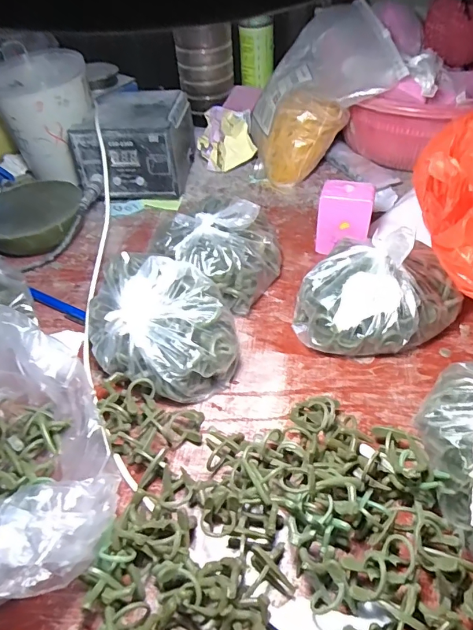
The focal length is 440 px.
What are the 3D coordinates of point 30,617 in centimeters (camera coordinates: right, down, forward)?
(-11.7, 17.2, 24.8)

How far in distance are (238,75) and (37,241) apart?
1.294ft

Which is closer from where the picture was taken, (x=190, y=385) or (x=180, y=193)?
(x=190, y=385)

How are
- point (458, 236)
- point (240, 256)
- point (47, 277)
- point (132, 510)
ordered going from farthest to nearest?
point (47, 277) → point (240, 256) → point (458, 236) → point (132, 510)

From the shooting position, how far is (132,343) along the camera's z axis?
320mm

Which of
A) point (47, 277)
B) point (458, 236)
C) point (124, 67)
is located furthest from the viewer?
point (124, 67)

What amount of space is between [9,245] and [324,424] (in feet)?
1.184

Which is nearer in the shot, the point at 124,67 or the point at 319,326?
the point at 319,326

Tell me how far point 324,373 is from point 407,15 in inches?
17.76

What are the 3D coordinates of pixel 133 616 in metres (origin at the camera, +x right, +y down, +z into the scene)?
(-0.058, 0.171, 0.248)

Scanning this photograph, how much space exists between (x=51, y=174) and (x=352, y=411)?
0.463 m

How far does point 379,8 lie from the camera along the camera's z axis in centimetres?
51.5

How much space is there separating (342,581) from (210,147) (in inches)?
19.42

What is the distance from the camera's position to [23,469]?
11.50 inches

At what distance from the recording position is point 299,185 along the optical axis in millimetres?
540

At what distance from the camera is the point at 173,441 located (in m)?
0.315

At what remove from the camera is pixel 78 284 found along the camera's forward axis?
1.444 feet

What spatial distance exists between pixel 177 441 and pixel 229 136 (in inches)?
15.42

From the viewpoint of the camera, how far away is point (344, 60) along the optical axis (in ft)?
1.581

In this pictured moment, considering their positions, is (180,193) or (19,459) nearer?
(19,459)

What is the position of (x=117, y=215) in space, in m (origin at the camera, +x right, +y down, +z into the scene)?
(-0.142, -0.119, 0.518)

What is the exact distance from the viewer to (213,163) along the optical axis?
56.5cm

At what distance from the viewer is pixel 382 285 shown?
1.126ft
